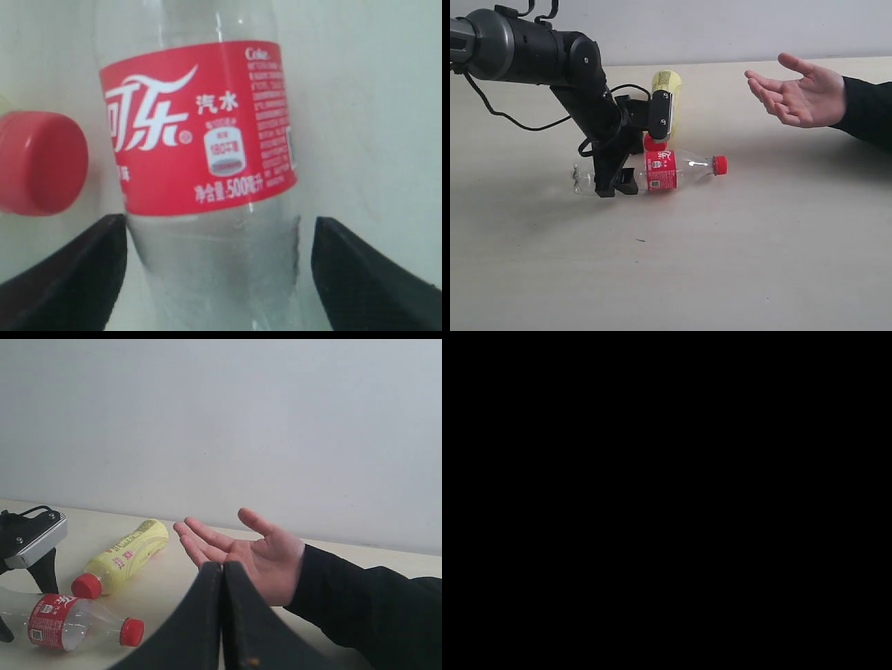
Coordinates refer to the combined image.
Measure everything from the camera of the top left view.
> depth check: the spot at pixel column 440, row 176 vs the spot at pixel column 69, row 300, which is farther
the spot at pixel column 440, row 176
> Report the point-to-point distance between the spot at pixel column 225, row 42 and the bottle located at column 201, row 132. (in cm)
2.4 cm
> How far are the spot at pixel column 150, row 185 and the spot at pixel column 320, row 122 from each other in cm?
8.5 cm
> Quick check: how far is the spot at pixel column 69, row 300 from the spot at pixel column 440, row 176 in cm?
14.2 cm
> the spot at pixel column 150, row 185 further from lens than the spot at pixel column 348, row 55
nope
